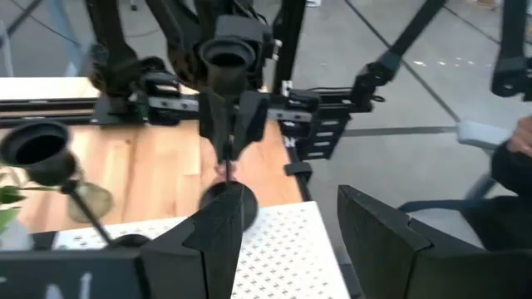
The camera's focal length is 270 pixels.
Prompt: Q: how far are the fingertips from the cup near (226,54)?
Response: 0.112 m

